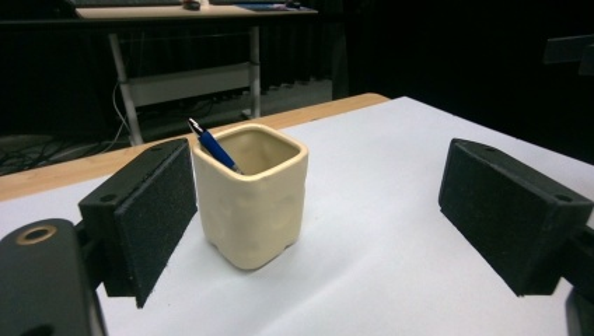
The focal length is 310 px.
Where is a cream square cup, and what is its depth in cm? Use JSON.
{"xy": [250, 203], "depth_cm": 23.4}
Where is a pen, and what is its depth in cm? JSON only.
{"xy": [223, 157], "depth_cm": 24.3}
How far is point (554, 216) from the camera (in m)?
0.066
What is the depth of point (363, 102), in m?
0.730
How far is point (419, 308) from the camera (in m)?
0.257
